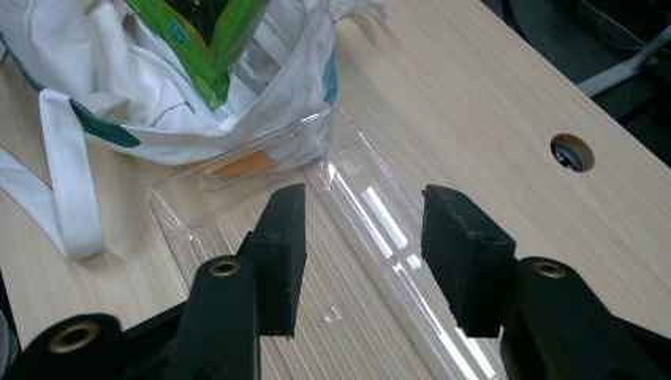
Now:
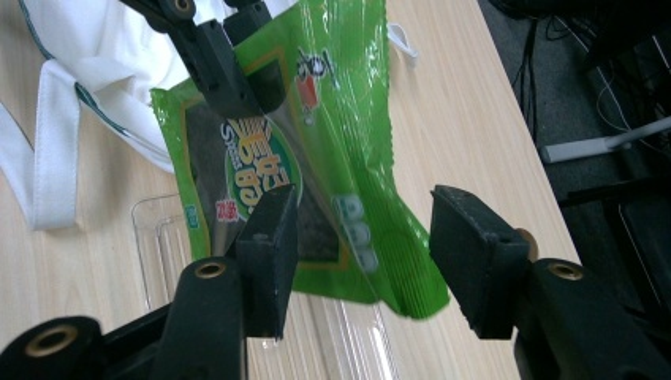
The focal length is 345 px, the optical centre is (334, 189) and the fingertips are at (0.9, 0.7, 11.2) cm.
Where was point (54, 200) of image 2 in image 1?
[79, 221]
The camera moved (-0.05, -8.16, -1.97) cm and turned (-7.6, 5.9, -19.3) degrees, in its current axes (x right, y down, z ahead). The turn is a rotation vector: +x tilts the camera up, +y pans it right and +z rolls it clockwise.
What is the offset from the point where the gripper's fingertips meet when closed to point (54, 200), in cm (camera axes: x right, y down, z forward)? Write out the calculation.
In image 1: (79, 221)
Lens distortion: small
Without the rotation = (79, 221) rotated by (7.6, -5.9, 19.3) degrees = (28, 75)
Shift in y = 75 - 200 = -125 px
Pixels from centre = 75 - 189 = -114 px
Depth = (focal length · move down - pixels from centre · move ahead) / shift = (345 · (-8.16) - (-114) · (-1.97)) / (-125) = (-2815.2 - 224.58) / (-125) = -3039.78 / (-125) = 24.3 cm
Right of the camera ≈ -20.0 cm
Down from the camera ≈ 0.8 cm
From the fingertips = (right, down, depth) - fingertips = (-20.0, 0.8, 24.3) - (0.9, 0.7, 11.2) = (-20.9, 0.1, 13.1) cm
Between the fingers? no
